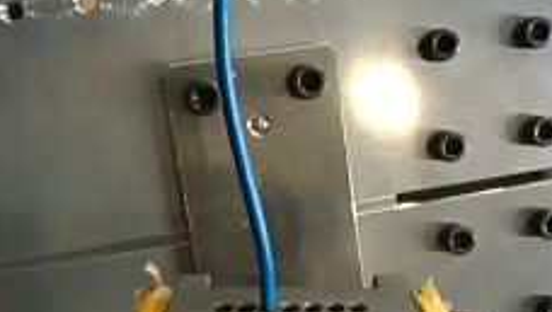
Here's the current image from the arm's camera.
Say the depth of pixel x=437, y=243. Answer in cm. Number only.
22.9
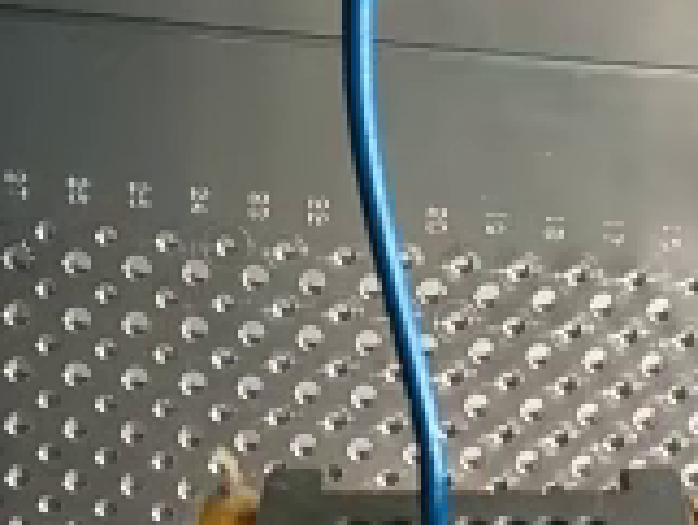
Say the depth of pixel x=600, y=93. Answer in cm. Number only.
42.6
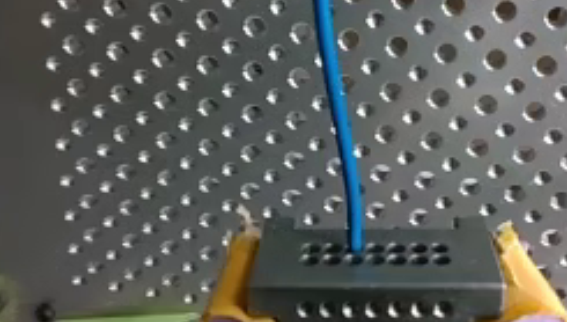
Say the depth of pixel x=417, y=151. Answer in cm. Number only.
30.2
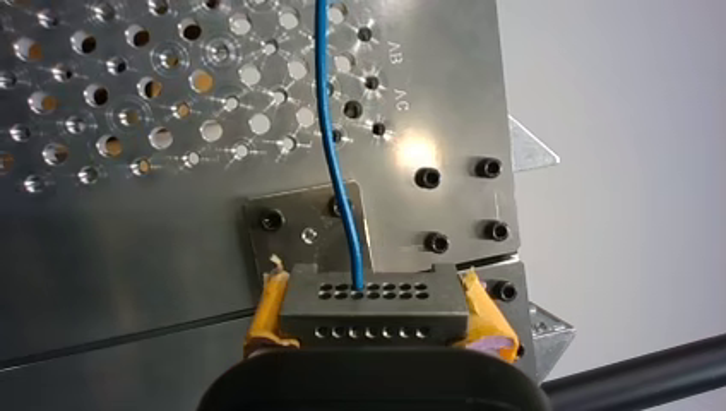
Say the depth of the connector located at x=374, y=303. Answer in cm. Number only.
11.2
